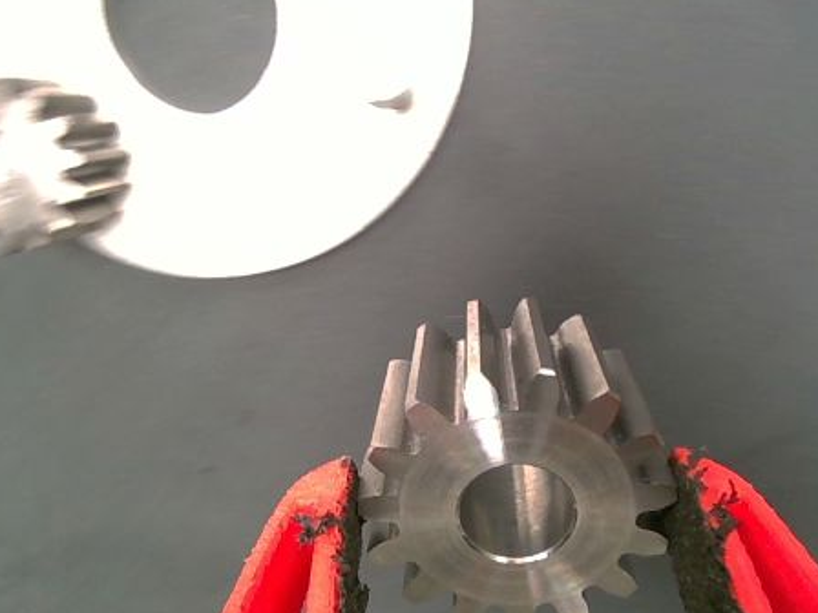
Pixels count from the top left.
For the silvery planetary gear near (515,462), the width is 4 cm.
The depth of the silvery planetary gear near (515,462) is 9 cm.
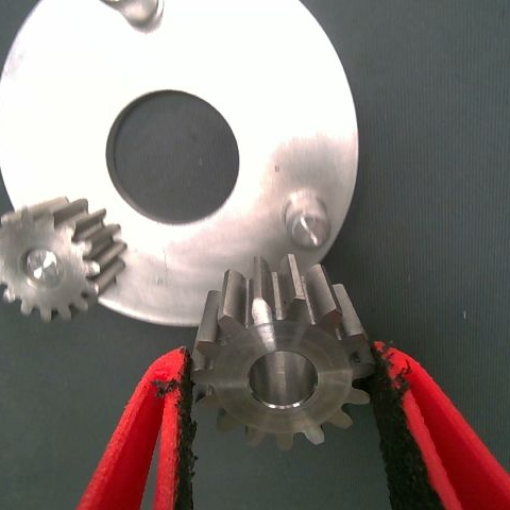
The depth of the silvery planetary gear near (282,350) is 8 cm.
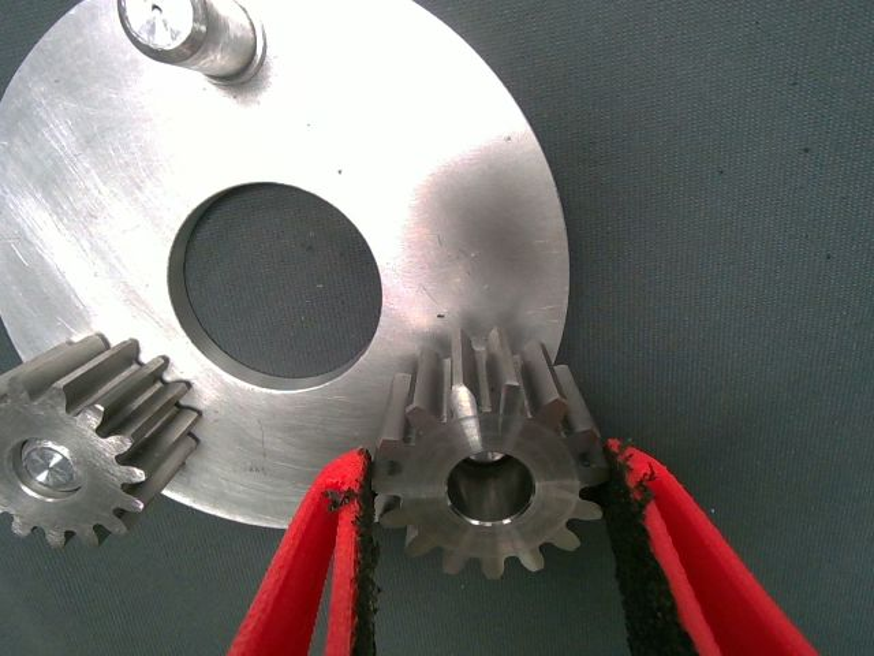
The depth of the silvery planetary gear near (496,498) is 10 cm.
